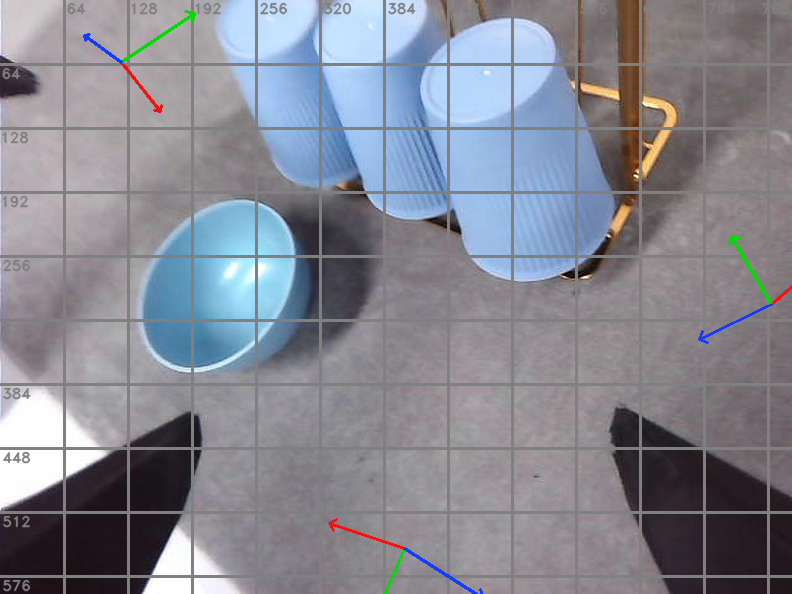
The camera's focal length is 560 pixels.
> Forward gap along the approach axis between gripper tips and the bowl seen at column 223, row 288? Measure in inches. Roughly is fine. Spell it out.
Eleven inches
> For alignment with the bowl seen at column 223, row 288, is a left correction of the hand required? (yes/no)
Yes
